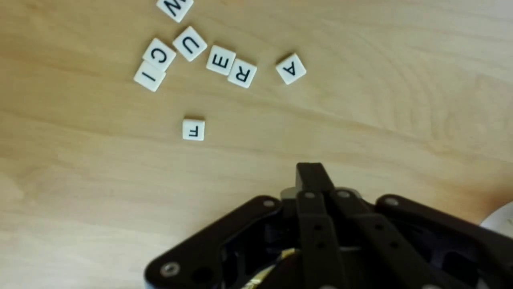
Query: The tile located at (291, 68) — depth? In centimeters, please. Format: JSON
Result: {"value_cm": 23.1}
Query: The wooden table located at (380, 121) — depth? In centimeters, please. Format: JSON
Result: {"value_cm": 26.6}
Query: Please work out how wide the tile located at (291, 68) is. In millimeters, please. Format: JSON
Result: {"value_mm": 20}
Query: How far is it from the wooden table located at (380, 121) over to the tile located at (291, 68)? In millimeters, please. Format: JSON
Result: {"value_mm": 100}
